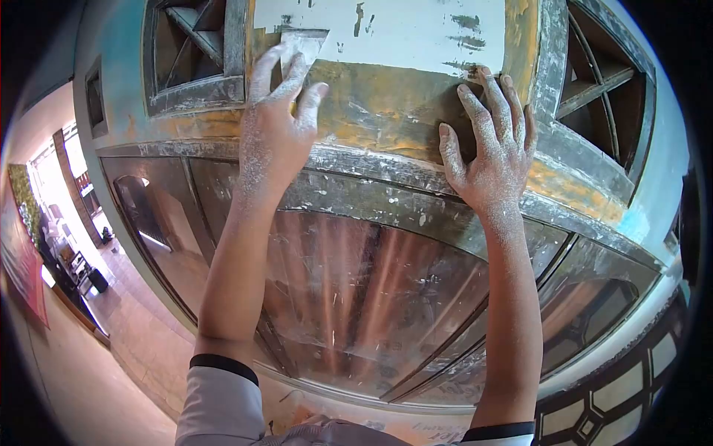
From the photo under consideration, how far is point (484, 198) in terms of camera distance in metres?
0.221

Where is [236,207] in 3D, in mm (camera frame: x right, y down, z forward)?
(-116, -20, 218)

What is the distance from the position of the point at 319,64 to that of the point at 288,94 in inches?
2.87

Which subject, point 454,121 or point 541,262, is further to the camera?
point 541,262

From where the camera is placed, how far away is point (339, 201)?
345mm

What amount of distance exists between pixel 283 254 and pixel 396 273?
0.405 m

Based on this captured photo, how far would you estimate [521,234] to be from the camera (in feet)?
0.707

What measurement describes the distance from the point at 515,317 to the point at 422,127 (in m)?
0.252

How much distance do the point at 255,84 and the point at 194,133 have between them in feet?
0.756

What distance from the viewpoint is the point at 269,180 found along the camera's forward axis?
20.4 centimetres

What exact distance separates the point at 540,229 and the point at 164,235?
14.054ft

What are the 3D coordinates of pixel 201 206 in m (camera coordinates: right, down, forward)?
(-0.335, -0.046, 0.442)

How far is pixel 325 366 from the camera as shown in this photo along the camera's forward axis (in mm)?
1493

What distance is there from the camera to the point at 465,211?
29.9 cm

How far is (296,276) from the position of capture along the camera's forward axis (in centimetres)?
85.9

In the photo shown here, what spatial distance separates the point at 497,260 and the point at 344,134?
0.796ft

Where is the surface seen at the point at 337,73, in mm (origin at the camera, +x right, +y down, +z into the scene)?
(-12, -176, 218)

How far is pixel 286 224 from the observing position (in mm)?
706

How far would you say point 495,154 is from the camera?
18.3 centimetres
